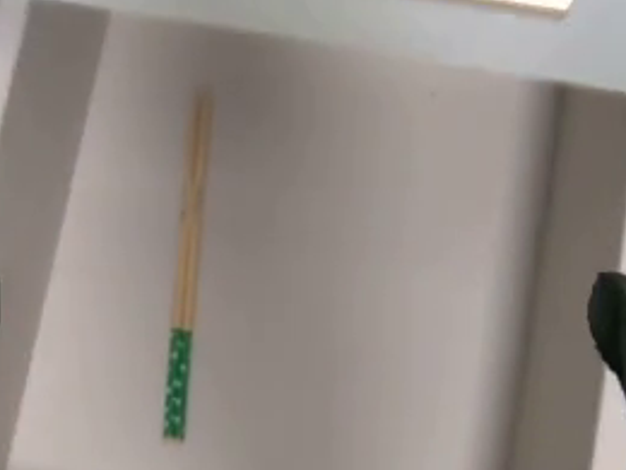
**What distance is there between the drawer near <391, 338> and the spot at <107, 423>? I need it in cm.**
19.7

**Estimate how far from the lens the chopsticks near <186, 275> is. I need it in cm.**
52.8

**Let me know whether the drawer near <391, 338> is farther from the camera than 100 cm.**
Nope.

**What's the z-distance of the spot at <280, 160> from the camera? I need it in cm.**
54.9

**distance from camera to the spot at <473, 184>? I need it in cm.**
55.3

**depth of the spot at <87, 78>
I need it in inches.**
20.6

